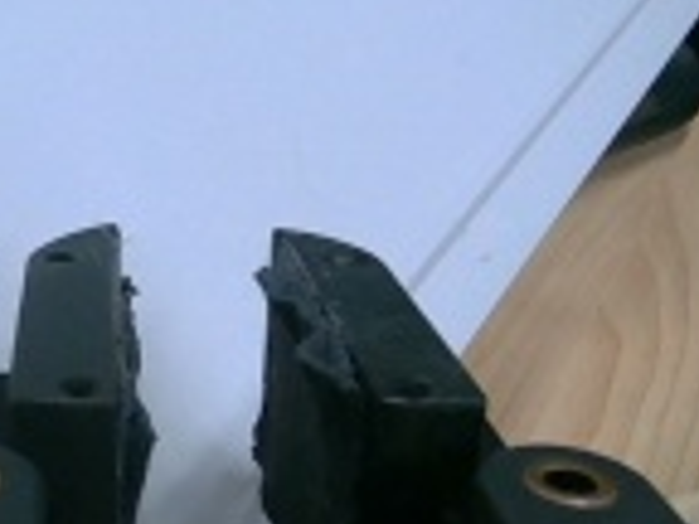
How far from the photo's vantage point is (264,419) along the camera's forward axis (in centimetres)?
9.7

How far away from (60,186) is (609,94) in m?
0.100

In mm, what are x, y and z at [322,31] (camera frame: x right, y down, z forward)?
(-5, -37, 174)

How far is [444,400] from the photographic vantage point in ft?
0.253

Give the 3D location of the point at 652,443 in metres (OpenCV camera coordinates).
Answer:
(0.104, 0.065, 0.407)

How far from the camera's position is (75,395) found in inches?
2.87

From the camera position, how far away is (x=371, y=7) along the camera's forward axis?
0.184 m

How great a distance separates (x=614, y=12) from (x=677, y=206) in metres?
0.319

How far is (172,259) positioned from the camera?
12.0 cm

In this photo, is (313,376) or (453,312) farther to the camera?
(453,312)

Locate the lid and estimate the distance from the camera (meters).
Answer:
(36,16), 0.148 meters

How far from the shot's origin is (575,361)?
0.418 m

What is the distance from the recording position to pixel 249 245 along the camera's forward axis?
13.2 cm

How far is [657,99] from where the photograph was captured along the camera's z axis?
1.684 ft

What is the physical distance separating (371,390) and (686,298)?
417 mm

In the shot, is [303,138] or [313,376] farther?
[303,138]

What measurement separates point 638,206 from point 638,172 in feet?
0.080

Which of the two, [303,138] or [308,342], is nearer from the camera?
[308,342]
